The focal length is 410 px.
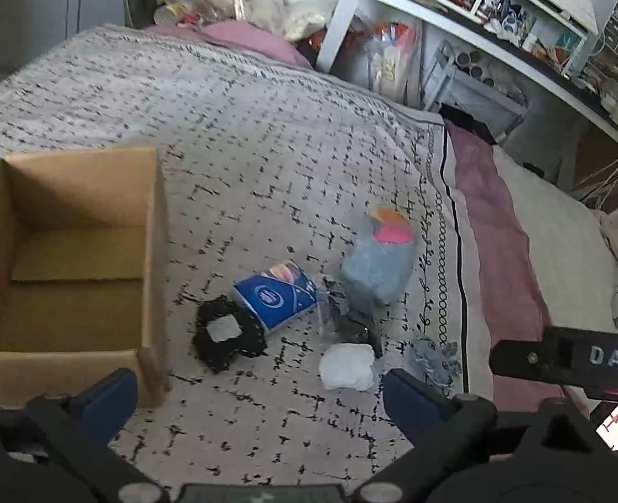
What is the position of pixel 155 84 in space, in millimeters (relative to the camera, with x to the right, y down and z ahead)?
(-238, -270, 586)

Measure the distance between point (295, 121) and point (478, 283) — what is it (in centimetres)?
35.5

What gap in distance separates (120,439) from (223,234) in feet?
0.74

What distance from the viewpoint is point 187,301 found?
0.34 m

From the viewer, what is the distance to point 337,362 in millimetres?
320

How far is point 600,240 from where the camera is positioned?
2.487ft

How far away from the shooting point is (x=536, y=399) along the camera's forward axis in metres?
0.37

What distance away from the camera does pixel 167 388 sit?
0.939 feet

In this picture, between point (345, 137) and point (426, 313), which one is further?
point (345, 137)

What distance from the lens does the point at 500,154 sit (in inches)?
31.54

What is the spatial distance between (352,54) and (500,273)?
2.870 ft

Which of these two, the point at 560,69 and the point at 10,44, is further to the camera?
the point at 10,44

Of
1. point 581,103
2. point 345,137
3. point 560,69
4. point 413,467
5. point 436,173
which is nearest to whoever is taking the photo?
point 413,467

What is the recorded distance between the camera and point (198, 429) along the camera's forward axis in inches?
10.75

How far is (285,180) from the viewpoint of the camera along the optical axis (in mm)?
494

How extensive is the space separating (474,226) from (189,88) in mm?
487

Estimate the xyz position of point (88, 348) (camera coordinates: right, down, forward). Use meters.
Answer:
(-0.174, 0.076, 0.287)

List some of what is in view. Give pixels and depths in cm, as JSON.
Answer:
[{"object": "empty open brown cardboard box", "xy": [56, 266], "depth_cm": 32.3}]
